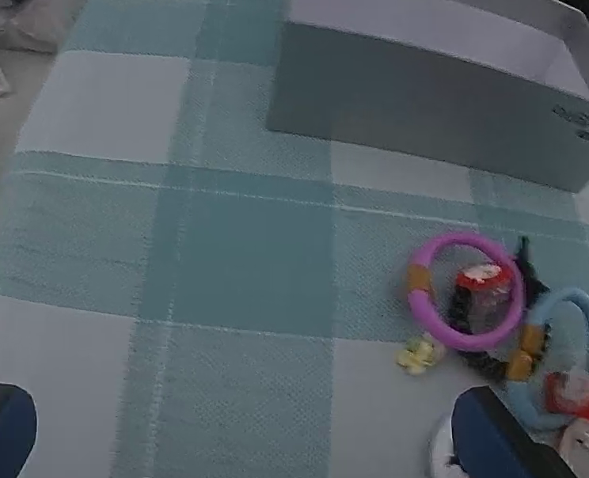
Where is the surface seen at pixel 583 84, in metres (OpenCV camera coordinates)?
(0.172, -0.091, 0.241)

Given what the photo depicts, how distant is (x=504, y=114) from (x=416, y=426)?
139mm

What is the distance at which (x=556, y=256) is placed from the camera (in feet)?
0.72

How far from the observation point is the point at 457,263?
207 mm

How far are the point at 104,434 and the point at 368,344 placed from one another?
3.99 inches

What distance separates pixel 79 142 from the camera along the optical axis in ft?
0.67

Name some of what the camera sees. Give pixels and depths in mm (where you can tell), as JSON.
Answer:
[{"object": "pink ring", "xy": [425, 311]}, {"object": "small yellow flower", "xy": [419, 354], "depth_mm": 176}, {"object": "open grey box", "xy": [425, 113], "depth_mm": 209}, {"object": "teal checked table", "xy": [243, 232], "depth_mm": 196}]

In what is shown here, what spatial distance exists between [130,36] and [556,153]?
23.7 centimetres

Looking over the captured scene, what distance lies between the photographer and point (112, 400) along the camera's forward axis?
15.3 cm

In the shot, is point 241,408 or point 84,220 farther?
point 84,220

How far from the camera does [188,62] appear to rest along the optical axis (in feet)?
0.80

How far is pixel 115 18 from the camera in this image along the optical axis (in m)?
0.26

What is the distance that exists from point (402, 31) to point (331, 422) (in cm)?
22.4

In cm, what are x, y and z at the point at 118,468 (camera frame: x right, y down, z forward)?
(-5.7, 7.7, 14.2)

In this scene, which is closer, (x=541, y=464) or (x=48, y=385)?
(x=541, y=464)

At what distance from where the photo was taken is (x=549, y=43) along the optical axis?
0.26 meters

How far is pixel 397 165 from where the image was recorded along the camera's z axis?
229 millimetres

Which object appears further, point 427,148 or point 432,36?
point 432,36
